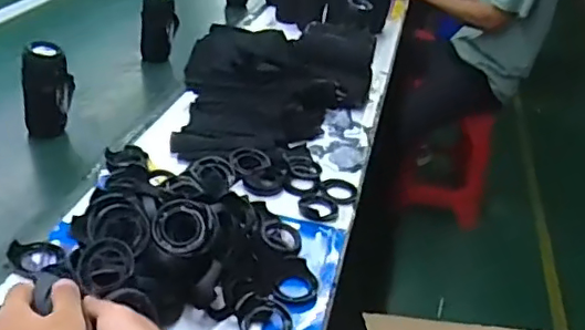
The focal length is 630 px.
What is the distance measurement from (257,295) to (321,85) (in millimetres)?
548

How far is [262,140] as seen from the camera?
1.052 meters

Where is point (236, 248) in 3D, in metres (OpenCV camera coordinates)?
(-0.071, 0.105, 0.789)

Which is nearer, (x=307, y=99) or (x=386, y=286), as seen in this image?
(x=307, y=99)

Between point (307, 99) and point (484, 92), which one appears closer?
point (307, 99)

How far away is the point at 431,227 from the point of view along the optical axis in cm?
202.3

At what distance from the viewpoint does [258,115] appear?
1098mm

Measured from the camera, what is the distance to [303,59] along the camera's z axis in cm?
142.9

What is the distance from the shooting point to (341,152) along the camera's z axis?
113.1 centimetres

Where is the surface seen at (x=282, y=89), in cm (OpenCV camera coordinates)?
(-1.8, -13.9, 115.7)

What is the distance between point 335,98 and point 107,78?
51.5cm

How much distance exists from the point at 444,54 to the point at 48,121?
5.609ft

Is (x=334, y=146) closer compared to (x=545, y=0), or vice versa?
(x=334, y=146)

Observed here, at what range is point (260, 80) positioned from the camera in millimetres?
1140

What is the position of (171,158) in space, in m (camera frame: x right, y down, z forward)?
(-0.200, -0.010, 1.045)

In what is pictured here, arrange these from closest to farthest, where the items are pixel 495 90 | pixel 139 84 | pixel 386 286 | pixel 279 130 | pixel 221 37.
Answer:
pixel 279 130, pixel 221 37, pixel 139 84, pixel 386 286, pixel 495 90

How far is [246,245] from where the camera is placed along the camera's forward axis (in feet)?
2.651

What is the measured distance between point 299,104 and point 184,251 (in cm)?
51.9

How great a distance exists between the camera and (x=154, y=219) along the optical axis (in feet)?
2.360

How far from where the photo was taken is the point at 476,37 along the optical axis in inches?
84.06

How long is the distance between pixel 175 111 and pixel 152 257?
1.741 ft

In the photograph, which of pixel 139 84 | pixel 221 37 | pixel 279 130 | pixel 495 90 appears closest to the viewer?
pixel 279 130

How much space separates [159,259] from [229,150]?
1.137ft
